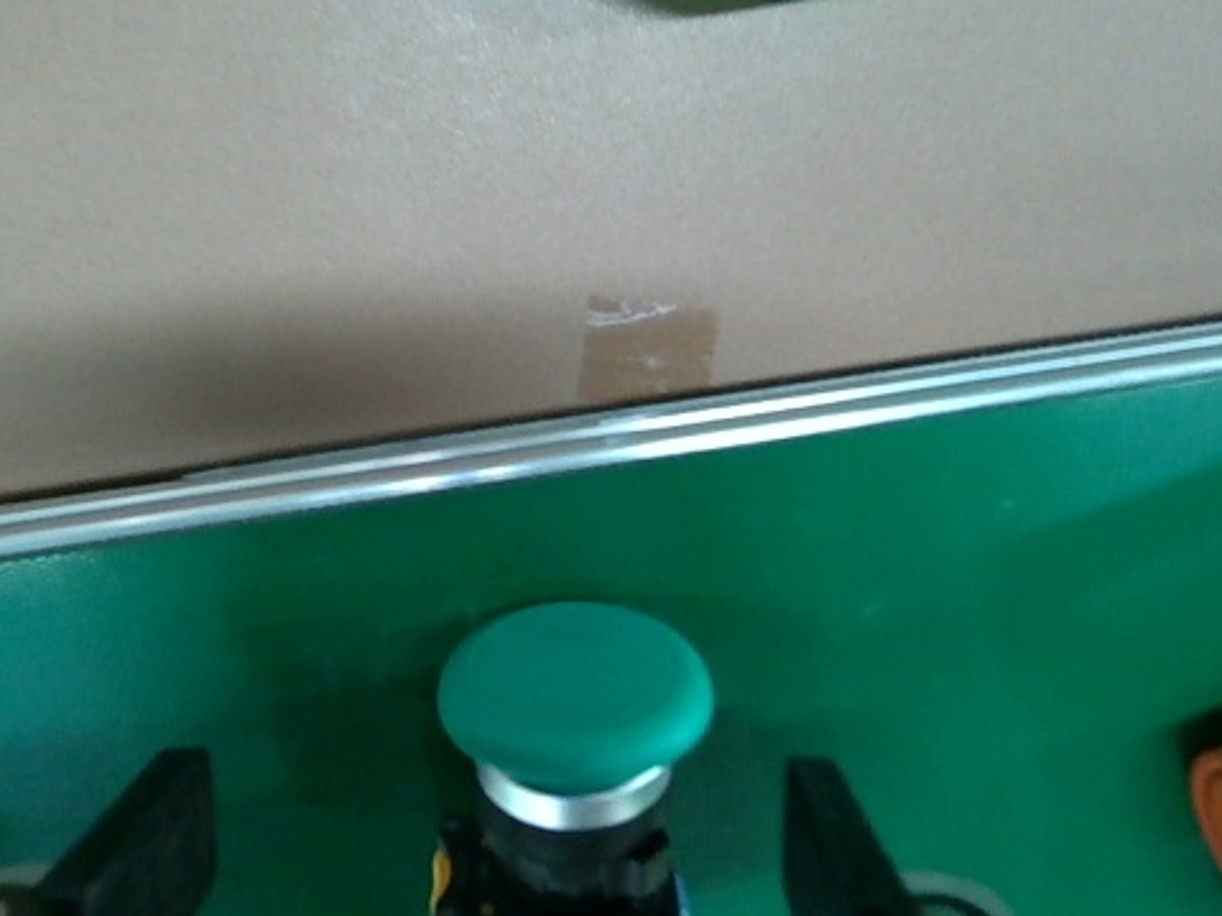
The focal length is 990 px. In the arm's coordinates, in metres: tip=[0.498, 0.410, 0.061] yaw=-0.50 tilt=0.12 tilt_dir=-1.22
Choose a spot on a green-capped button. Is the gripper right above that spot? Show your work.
Green-capped button: pixel (575, 697)
Spot straight below the gripper: (507, 782)
Offset right in the picture ~ 0.010 m
Offset up in the picture ~ 0.023 m
Picture right, in the arm's axes = (cos(yaw), sin(yaw)) = (cos(-0.50), sin(-0.50)) = (0.878, -0.479)
Picture up, in the arm's axes = (-sin(yaw), cos(yaw)) = (0.479, 0.878)
Move = offset right * picture right + offset up * picture up = 0.010 * (0.878, -0.479) + 0.023 * (0.479, 0.878) = (0.020, 0.015) m
Target = tip + move = (0.498, 0.410) + (0.020, 0.015) = (0.518, 0.425) m
Distance to move = sqrt(0.020**2 + 0.015**2) = 0.025 m
Lined up (within 0.02 m)? 0.025 >= 0.02, so no
